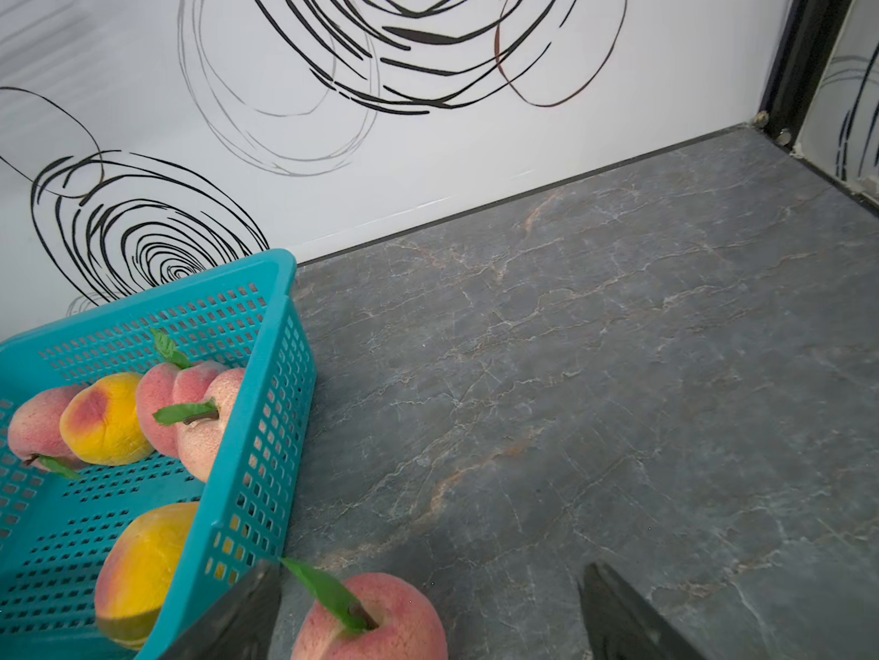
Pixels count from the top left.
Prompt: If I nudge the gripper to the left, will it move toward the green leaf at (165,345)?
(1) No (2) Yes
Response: 2

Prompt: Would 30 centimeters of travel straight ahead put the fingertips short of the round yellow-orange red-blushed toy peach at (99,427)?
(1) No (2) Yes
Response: 1

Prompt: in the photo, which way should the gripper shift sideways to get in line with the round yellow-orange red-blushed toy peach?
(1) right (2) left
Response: 2

